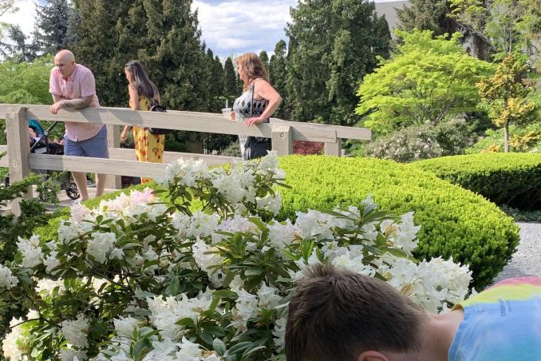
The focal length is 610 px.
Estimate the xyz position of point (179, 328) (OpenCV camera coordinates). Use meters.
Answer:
(-0.26, 0.43, 1.76)

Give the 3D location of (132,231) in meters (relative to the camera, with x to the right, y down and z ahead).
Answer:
(-0.53, 0.19, 2.32)

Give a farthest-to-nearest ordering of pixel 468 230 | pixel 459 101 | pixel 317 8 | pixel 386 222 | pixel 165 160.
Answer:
pixel 317 8
pixel 459 101
pixel 165 160
pixel 468 230
pixel 386 222

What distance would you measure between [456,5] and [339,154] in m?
24.6

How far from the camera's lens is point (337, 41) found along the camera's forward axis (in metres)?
24.4

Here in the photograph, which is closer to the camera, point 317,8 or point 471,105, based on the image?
point 471,105

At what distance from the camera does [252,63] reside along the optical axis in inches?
241

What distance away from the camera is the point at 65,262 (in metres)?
2.25

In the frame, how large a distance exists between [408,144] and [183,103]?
34.7 feet

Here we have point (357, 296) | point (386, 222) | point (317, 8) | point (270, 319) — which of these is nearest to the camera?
point (357, 296)

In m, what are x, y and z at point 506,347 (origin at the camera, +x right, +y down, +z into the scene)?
(0.41, 0.29, 1.07)

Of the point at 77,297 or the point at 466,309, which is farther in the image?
the point at 77,297

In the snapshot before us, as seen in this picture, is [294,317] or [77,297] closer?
[294,317]

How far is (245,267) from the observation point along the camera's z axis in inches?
73.1

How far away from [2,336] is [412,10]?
96.2 ft

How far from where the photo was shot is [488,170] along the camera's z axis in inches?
373

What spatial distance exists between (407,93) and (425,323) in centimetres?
1916

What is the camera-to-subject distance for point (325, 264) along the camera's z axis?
1.49 meters

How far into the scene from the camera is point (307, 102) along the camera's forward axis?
25.1 metres

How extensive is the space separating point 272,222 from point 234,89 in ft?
74.1

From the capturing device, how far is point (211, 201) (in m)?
2.69

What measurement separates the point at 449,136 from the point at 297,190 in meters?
10.5

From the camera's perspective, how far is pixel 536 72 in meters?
28.1
